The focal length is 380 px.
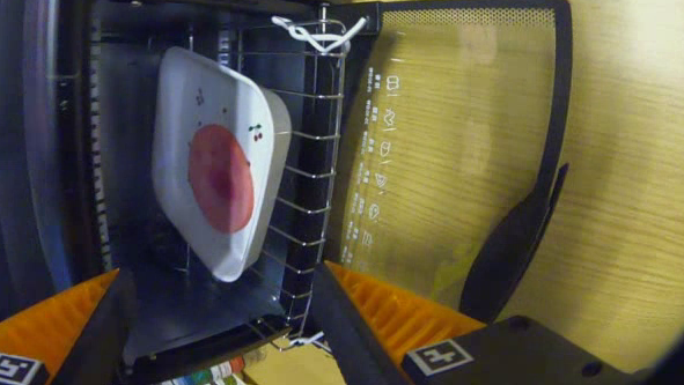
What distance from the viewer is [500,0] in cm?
14.0

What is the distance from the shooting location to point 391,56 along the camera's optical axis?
0.723ft

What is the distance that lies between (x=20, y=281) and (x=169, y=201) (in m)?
0.406

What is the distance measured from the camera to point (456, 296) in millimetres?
239

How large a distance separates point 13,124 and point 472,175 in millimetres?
539

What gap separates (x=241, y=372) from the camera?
0.449 m

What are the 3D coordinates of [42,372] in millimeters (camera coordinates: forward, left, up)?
(60, 62, -55)

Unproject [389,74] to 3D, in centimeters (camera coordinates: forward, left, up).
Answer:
(22.6, -3.3, 8.1)

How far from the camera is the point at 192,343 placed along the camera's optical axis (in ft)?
0.726

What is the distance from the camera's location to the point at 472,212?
0.219m

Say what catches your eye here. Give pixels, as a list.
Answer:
- glass door [456,140]

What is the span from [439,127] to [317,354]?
271 millimetres

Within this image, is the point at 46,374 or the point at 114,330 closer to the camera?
the point at 46,374

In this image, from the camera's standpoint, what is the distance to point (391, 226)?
0.259 m

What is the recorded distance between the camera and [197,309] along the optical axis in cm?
26.3

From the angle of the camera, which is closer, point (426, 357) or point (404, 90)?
point (426, 357)

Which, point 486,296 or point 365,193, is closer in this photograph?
point 486,296

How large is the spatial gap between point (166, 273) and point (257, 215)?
154 millimetres
